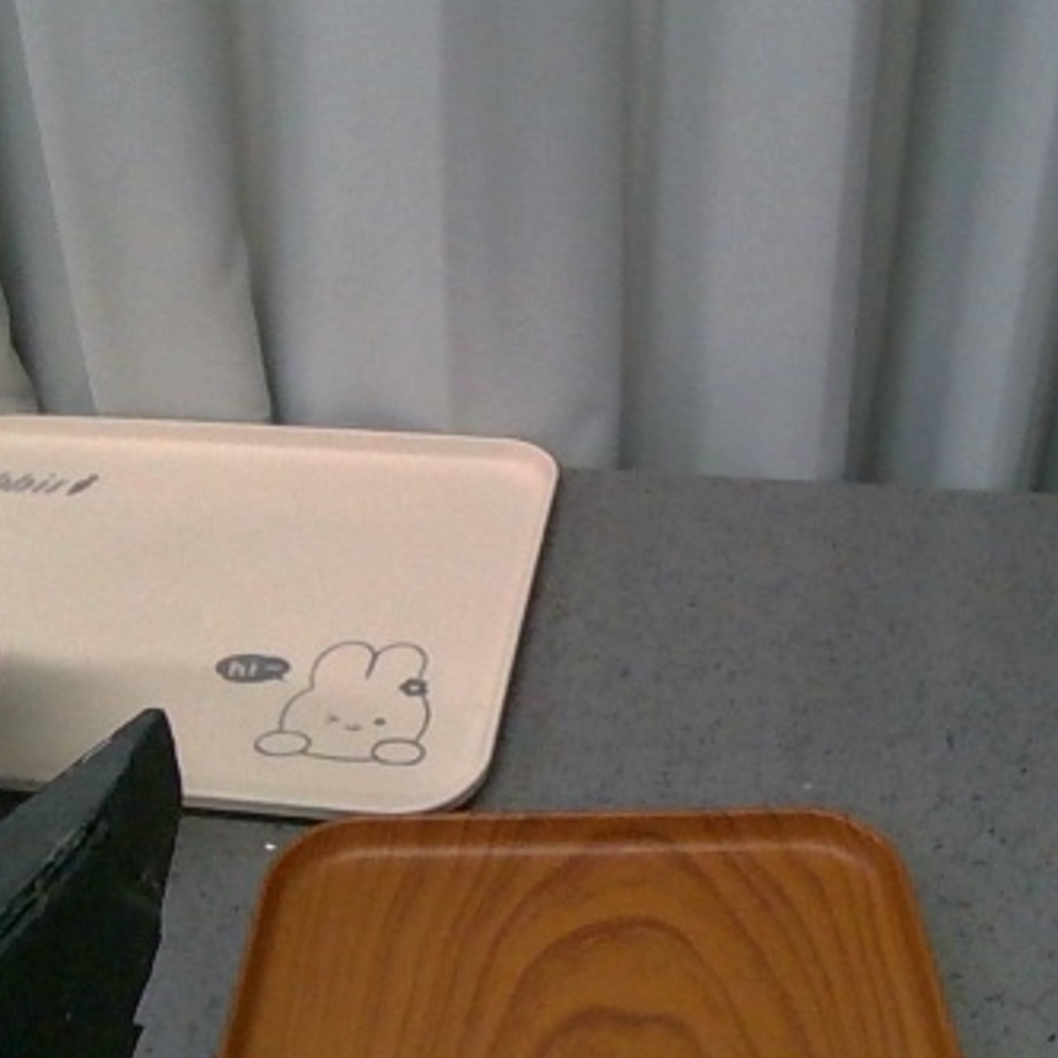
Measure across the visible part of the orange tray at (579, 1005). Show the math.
Physical size ≈ 22.4 cm
Edge pixels: (236, 1007), (942, 1007)
Apparent size = 942 − 236 = 706 px
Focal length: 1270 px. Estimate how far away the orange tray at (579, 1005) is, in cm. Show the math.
Depth = focal length × physical size ÷ apparent size = 1270 × 22.4 ÷ 706 = 40.3 cm
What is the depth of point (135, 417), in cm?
71.6
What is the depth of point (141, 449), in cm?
71.2
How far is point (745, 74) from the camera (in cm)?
58.9
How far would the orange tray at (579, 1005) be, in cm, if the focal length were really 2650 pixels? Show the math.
Depth = focal length × physical size ÷ apparent size = 2650 × 22.4 ÷ 706 = 84.1 cm
